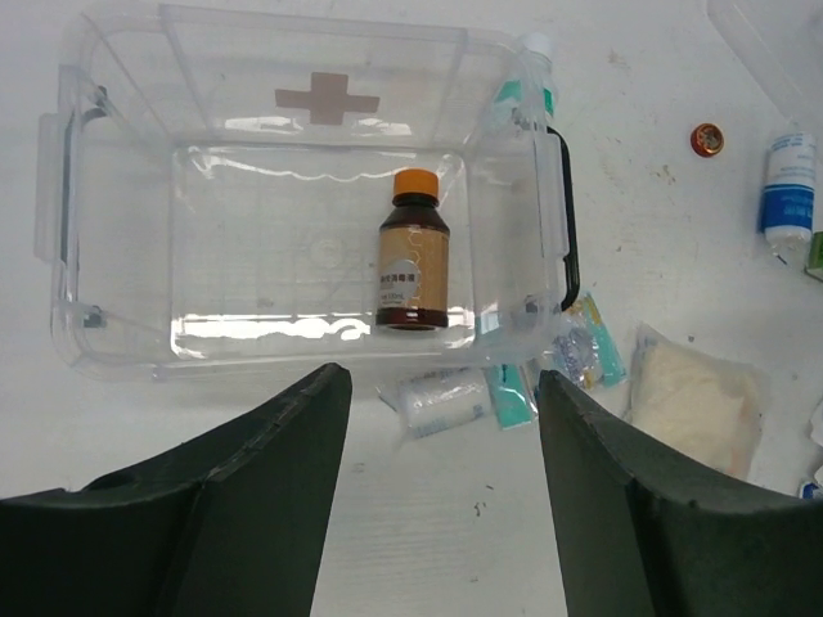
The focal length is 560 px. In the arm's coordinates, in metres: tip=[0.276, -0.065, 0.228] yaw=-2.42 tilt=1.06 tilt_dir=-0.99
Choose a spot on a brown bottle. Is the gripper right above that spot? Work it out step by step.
Brown bottle: at (416, 232)
Going straight down, the gripper lands at: (376, 392)
Gap right in the picture ≈ 0.017 m
Gap up in the picture ≈ 0.094 m
Picture right, in the arm's axes = (cos(yaw), sin(yaw)) = (cos(-2.42), sin(-2.42)) = (-0.751, -0.661)
Picture up, in the arm's axes = (-sin(yaw), cos(yaw)) = (0.661, -0.751)
Move = gap right × picture right + gap up × picture up = 0.017 × (-0.751, -0.661) + 0.094 × (0.661, -0.751) = (0.049, -0.082) m
Target = tip + move = (0.276, -0.065) + (0.049, -0.082) = (0.325, -0.147) m
Distance to move = √(0.049² + (-0.082)²) = 0.096 m
Lined up (within 0.02 m)? 0.096 ≥ 0.02, so no
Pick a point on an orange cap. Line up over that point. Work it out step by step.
Orange cap: at (416, 180)
Going straight down, the gripper lands at: (376, 392)
Gap right in the picture ≈ 0.018 m
Gap up in the picture ≈ 0.131 m
Picture right, in the arm's axes = (cos(yaw), sin(yaw)) = (cos(-2.42), sin(-2.42)) = (-0.751, -0.661)
Picture up, in the arm's axes = (-sin(yaw), cos(yaw)) = (0.661, -0.751)
Move = gap right × picture right + gap up × picture up = 0.018 × (-0.751, -0.661) + 0.131 × (0.661, -0.751) = (0.073, -0.110) m
Target = tip + move = (0.276, -0.065) + (0.073, -0.110) = (0.349, -0.175) m
Distance to move = √(0.073² + (-0.110)²) = 0.132 m
Already lined up (within 0.02 m)? 0.132 ≥ 0.02, so no
